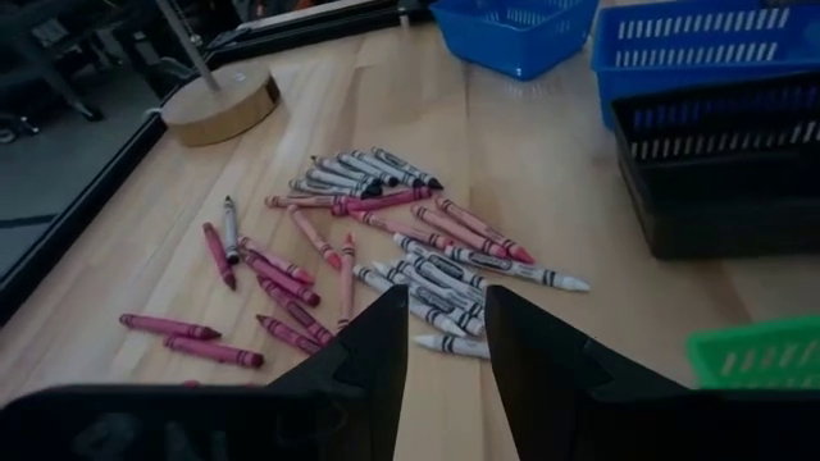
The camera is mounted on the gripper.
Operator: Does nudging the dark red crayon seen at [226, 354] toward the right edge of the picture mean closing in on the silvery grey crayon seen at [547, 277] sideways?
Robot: Yes.
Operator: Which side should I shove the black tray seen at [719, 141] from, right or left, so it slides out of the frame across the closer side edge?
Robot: Left.
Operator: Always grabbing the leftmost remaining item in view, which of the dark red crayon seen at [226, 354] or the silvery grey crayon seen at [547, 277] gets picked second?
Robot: The silvery grey crayon.
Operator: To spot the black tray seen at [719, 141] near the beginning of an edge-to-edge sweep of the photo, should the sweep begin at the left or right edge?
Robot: Right.
